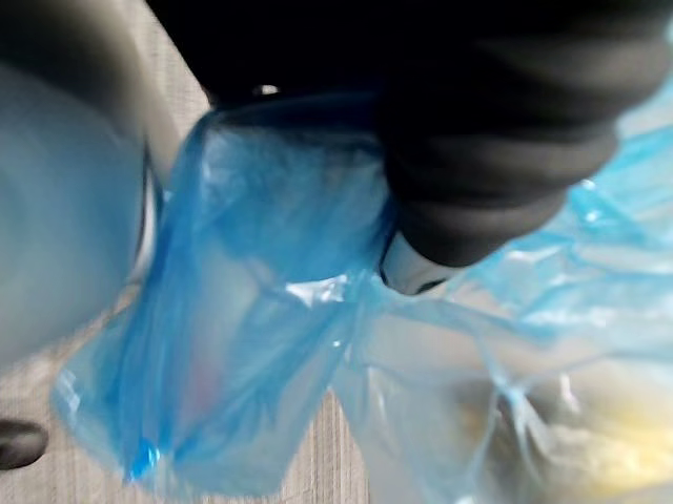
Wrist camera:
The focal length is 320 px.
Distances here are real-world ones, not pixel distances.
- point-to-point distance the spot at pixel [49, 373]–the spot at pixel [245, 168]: 0.593 m
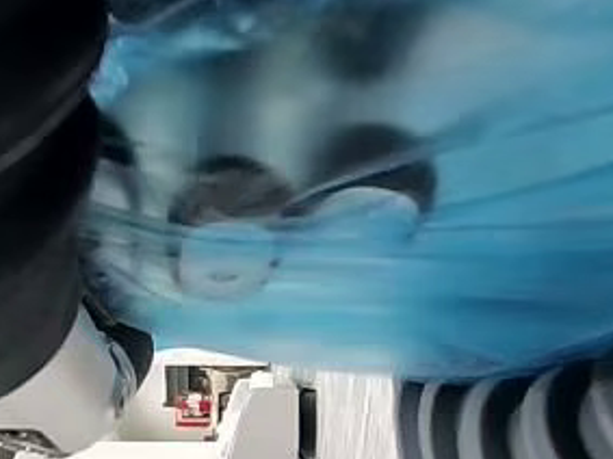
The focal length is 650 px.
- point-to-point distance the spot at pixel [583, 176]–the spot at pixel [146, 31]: 0.058 m
